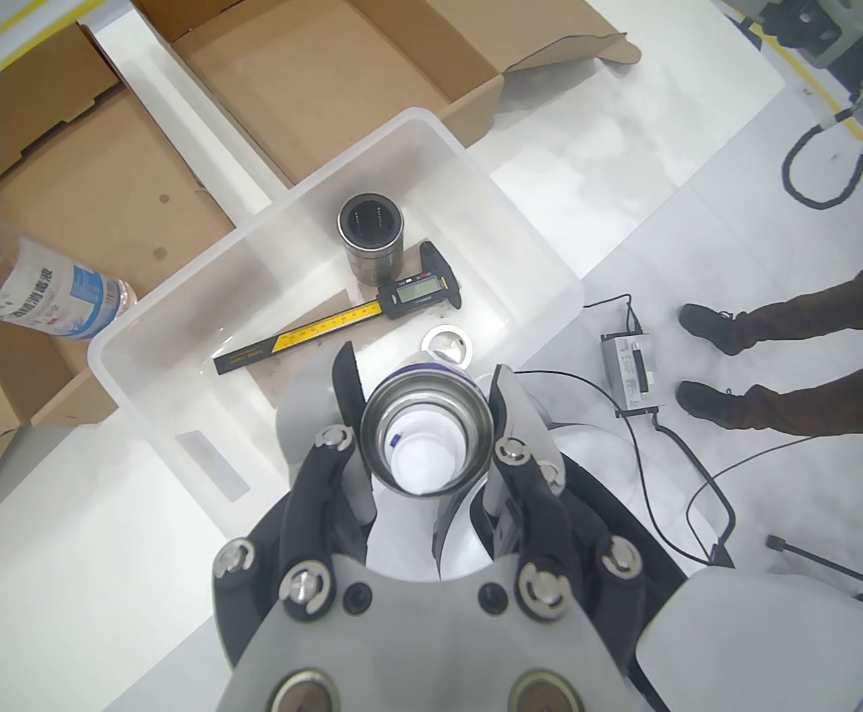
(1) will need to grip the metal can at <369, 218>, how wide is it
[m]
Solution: 0.047 metres wide.
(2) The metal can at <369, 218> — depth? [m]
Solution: 0.263 metres, roughly.
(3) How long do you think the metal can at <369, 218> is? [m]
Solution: 0.076 metres, roughly.
